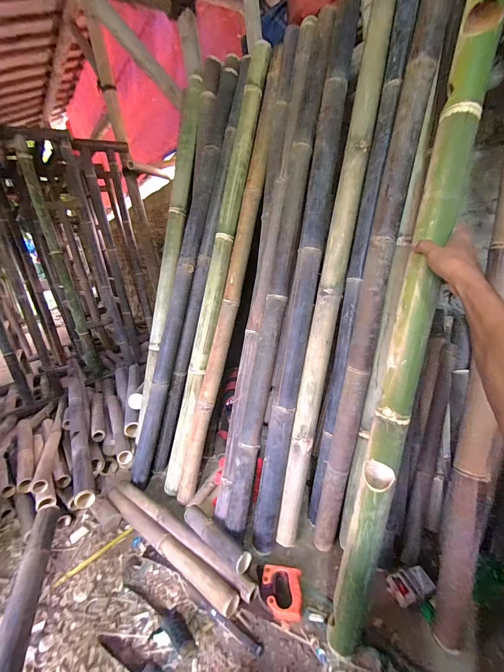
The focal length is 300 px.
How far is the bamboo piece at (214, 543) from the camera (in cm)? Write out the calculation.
Edges: (185, 510), (249, 568)
Physical size ≈ 25.8 cm
Size in pixels = √((249 − 185)² + (568 − 510)²) = 86 px
Distance = focal length × physical size / size in pixels = 300 × 25.8 / 86 = 90.0 cm
